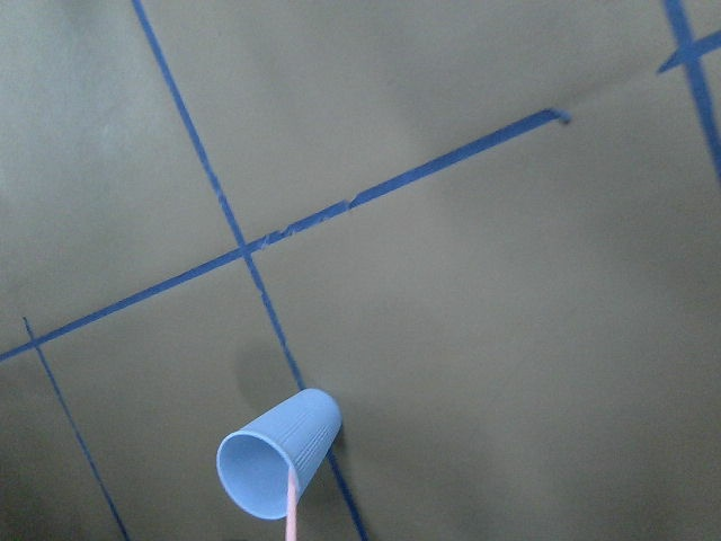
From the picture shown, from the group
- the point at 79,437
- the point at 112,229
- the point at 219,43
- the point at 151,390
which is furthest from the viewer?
the point at 79,437

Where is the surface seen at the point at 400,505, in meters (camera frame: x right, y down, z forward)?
(0.038, 0.235, 0.516)

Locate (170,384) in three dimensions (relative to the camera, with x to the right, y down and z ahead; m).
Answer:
(-0.224, 0.136, 0.611)

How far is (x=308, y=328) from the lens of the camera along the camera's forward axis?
50.9cm

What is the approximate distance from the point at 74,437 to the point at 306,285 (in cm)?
46.2

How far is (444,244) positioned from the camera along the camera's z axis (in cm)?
43.1

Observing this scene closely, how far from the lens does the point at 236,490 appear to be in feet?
1.52

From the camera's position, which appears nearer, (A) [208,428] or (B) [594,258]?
(B) [594,258]

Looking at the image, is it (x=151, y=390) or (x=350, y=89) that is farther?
(x=151, y=390)

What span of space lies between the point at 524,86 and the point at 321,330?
0.28 meters

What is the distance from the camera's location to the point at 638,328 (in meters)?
0.39

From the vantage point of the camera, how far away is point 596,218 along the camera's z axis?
1.241ft

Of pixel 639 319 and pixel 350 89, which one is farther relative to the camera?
pixel 350 89

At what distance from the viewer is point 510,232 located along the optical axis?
0.41 meters

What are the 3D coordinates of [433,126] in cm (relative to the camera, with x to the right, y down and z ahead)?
(5.6, -11.2, 41.0)

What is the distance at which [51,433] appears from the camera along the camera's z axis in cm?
73.8

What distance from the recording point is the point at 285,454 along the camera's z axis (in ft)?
1.38

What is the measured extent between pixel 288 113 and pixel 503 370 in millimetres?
288

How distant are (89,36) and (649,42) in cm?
51.1

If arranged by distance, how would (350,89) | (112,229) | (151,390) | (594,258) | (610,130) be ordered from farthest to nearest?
(151,390), (112,229), (350,89), (594,258), (610,130)

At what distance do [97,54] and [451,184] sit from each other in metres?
0.39

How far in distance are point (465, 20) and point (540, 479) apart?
1.237ft

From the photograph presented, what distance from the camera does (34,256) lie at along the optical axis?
65.4cm
